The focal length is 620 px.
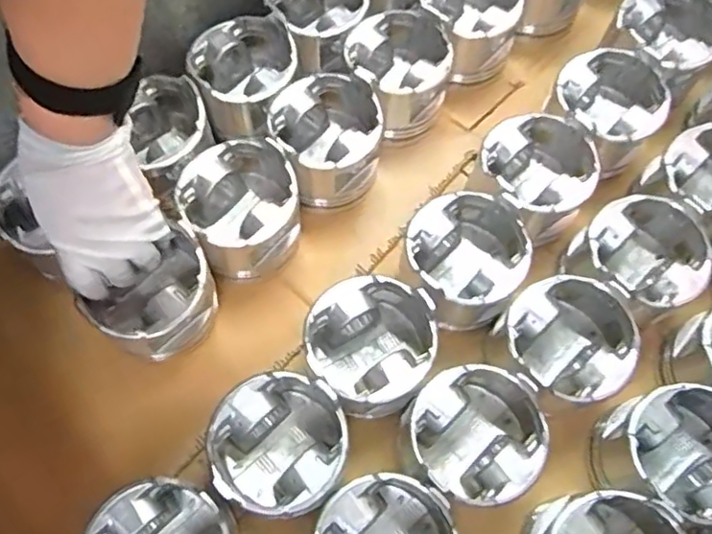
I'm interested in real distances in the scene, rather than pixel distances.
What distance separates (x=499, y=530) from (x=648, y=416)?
149 millimetres

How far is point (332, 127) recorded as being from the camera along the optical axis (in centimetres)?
62.0

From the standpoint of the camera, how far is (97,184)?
426 millimetres

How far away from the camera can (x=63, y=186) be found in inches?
16.62

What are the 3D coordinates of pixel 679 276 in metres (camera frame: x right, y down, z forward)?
(0.266, 0.009, 0.527)

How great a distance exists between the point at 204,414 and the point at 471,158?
0.363m

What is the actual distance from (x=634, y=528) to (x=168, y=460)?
378 mm

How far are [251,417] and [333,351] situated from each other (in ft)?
0.310

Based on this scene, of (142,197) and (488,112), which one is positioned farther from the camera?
(488,112)

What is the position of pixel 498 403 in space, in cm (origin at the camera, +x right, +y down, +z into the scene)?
(11.6, 11.1, 50.7)

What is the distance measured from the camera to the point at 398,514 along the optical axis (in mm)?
471

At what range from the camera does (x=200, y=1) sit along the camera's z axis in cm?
59.6

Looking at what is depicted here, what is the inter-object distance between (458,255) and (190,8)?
0.340 meters

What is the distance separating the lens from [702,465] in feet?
1.598

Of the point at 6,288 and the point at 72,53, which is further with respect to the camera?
the point at 6,288

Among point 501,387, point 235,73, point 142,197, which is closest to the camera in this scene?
point 142,197

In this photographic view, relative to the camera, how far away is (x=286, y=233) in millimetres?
544

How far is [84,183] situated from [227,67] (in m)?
0.267

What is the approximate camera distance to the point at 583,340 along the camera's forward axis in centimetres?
53.5

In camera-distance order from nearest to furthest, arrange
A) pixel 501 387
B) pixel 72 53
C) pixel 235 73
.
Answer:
pixel 72 53 → pixel 501 387 → pixel 235 73

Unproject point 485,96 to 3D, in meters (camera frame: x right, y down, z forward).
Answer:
(0.140, -0.185, 0.698)

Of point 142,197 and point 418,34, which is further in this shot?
point 418,34

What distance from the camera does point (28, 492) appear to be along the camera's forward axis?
0.508 m
